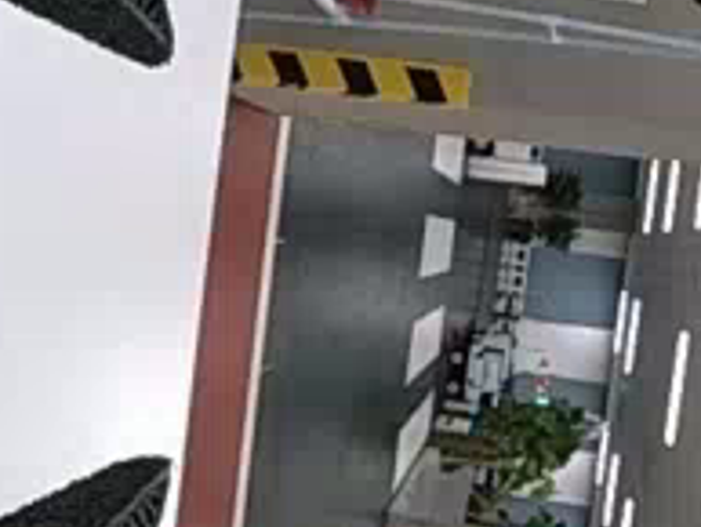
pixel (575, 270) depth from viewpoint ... 1161 cm
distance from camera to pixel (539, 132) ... 239 cm
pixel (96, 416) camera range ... 51 cm
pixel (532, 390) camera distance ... 1194 cm
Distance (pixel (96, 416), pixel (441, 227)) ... 707 cm
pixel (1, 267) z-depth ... 41 cm
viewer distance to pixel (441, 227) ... 749 cm
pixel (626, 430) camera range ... 1001 cm
